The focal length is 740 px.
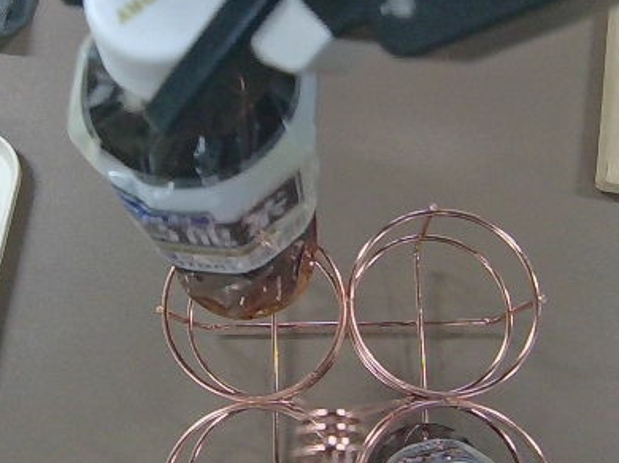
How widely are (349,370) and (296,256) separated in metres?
0.214

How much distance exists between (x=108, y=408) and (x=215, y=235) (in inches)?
11.42

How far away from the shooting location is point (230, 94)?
149mm

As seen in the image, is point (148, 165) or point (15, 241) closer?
point (148, 165)

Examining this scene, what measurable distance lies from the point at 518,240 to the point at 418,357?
9.9 centimetres

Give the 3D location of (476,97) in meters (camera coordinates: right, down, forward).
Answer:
(0.113, -0.091, 0.505)

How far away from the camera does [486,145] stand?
49.5 cm

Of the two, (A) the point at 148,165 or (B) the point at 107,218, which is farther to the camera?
(B) the point at 107,218

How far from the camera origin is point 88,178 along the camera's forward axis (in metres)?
0.496

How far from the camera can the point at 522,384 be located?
454mm

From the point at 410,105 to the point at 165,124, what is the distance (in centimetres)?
37.7

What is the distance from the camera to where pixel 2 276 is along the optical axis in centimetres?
47.8

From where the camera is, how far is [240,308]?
28.9 centimetres

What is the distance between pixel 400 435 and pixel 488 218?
15.1 cm

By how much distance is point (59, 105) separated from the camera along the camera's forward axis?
51.1 cm

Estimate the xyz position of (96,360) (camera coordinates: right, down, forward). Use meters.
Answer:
(-0.135, 0.082, 0.462)

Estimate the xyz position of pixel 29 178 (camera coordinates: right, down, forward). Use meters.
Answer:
(-0.192, -0.037, 0.496)

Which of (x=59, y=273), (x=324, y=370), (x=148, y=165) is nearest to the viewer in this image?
(x=148, y=165)

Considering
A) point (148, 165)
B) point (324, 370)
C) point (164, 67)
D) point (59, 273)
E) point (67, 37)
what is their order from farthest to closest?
point (67, 37), point (59, 273), point (324, 370), point (148, 165), point (164, 67)

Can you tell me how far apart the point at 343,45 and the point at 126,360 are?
37.2 cm

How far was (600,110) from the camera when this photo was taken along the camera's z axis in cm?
50.0

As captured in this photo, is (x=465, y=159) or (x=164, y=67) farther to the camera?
(x=465, y=159)

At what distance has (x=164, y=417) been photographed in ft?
1.483
